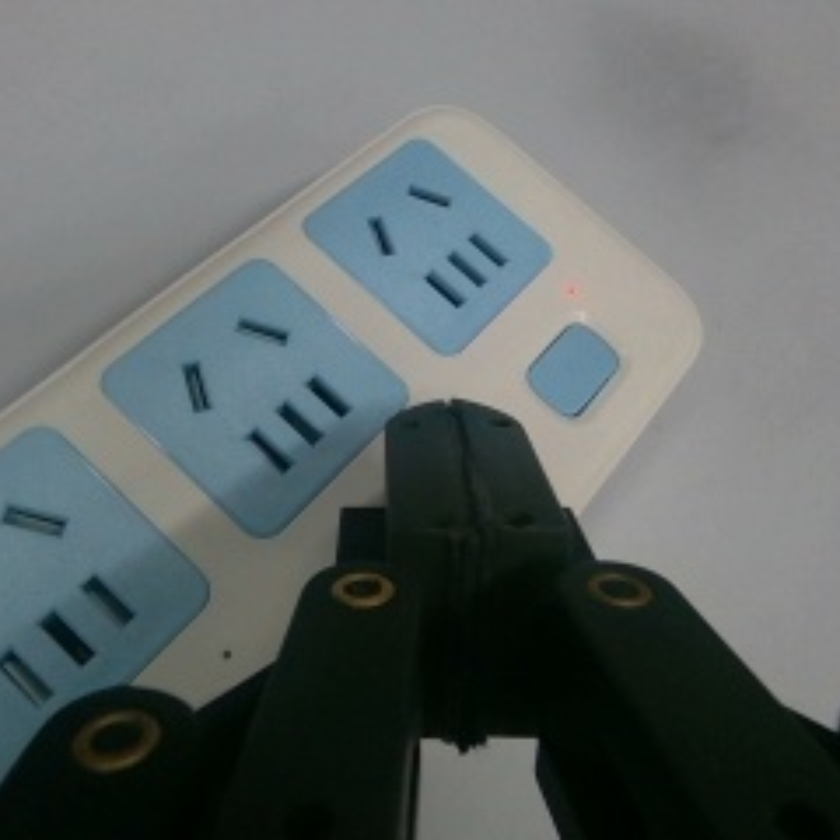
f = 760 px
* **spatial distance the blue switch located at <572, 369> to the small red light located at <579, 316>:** 1.1cm
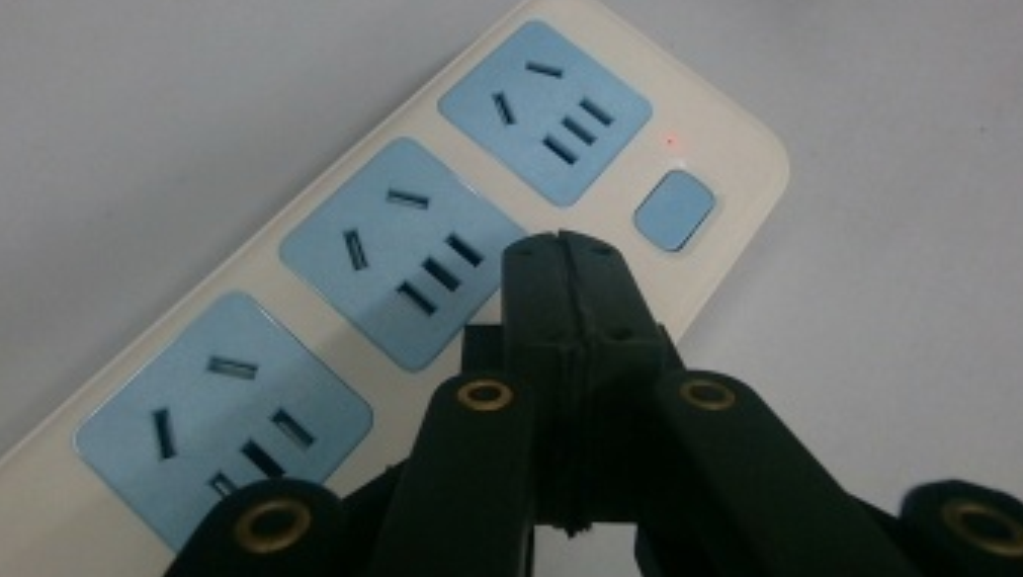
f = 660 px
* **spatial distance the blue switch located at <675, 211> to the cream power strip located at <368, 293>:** 6.2cm
